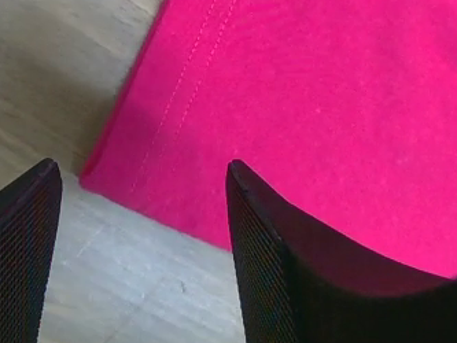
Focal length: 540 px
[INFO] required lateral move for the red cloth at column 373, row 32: right
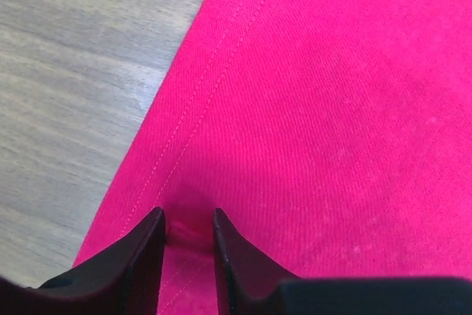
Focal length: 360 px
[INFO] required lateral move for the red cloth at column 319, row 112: right
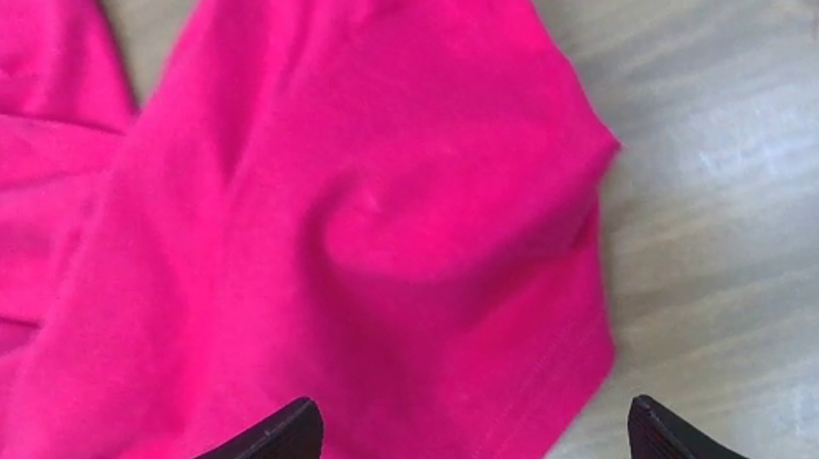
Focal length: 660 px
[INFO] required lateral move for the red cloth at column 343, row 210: left
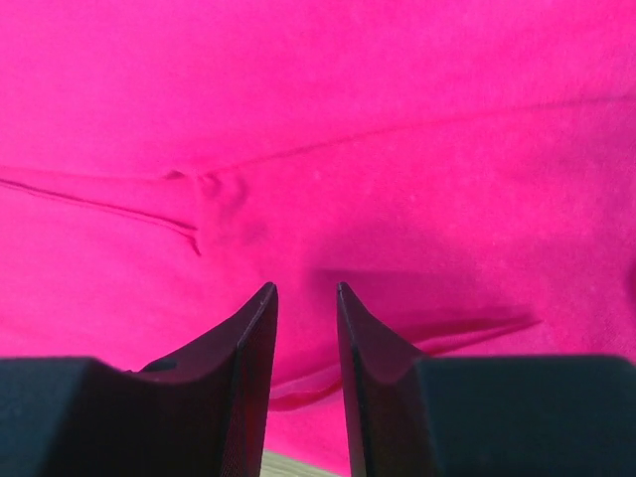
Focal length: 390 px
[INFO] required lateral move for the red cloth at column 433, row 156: right
